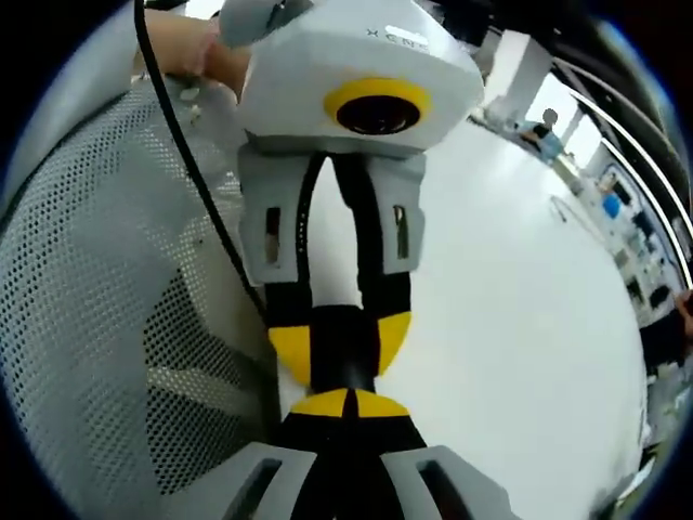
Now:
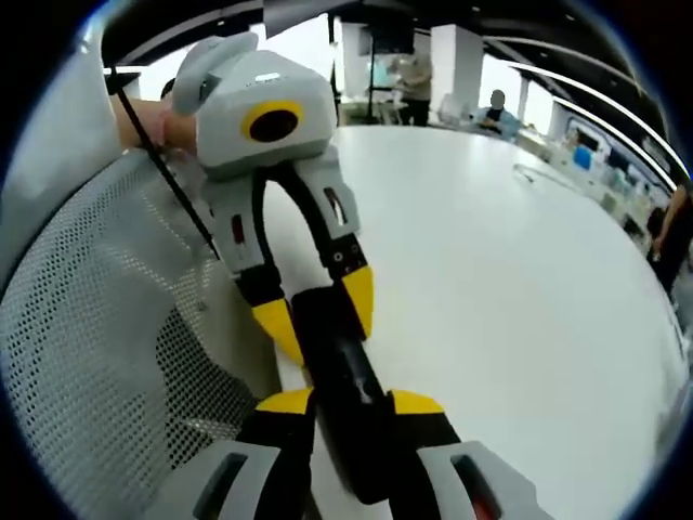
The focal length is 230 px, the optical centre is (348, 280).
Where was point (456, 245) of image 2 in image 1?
[484, 277]
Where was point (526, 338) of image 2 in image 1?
[517, 394]
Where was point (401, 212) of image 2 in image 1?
[438, 221]
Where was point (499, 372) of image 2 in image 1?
[485, 422]
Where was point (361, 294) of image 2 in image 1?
[391, 336]
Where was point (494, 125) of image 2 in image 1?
[536, 141]
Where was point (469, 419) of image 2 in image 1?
hidden
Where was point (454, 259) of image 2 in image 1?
[478, 293]
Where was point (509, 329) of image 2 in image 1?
[506, 382]
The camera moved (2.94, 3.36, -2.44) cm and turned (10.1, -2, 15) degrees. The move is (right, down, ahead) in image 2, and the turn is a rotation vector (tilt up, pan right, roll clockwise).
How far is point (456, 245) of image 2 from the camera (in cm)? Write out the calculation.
Match in image 1: (484, 277)
Lens distortion: too large to triangulate
Depth by eye ≈ 22.7 cm
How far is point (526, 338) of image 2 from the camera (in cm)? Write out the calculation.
Match in image 1: (517, 394)
Lens distortion: too large to triangulate
Depth by eye ≈ 14.9 cm
